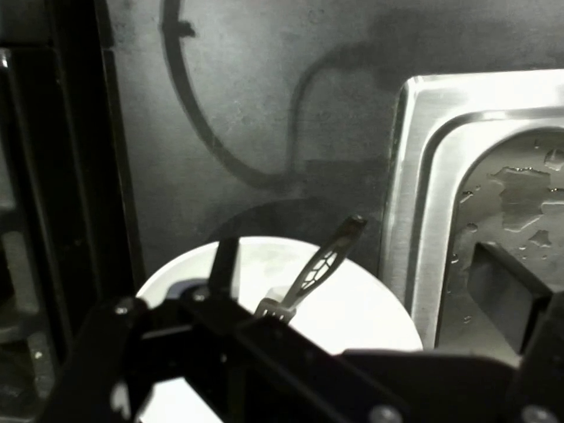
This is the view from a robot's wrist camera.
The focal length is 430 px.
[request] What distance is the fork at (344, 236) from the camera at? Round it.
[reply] 8 inches, roughly.
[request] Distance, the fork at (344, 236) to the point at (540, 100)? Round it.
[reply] ~6 inches
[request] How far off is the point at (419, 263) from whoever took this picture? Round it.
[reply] It's roughly 12 inches from the lens.
